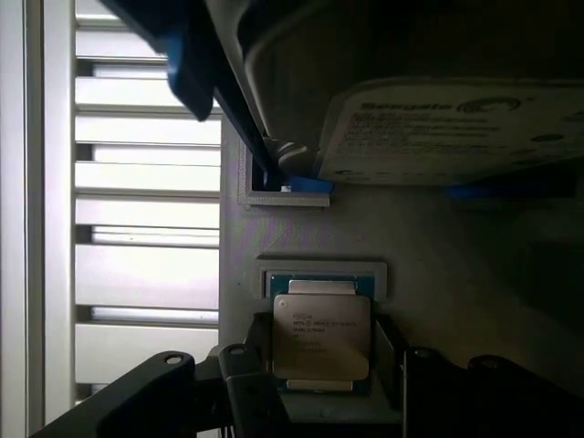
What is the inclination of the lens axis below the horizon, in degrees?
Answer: 86°
